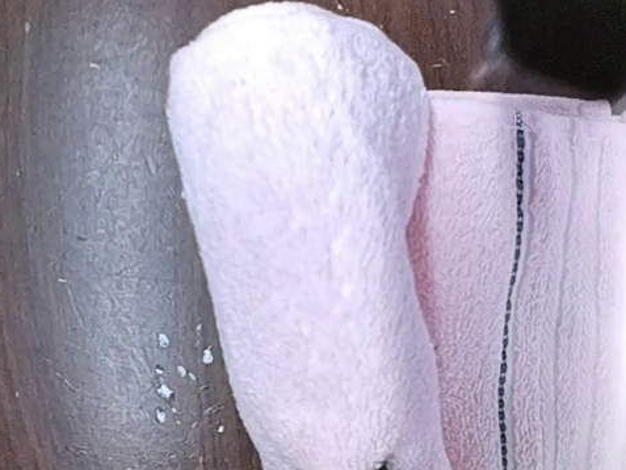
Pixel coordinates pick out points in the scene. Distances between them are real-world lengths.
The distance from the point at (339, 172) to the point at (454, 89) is 7.4 cm.
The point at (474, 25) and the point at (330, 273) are 10.4 cm apart.
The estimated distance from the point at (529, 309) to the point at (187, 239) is 10.2 cm.
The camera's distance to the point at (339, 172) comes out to 7.3 cm.
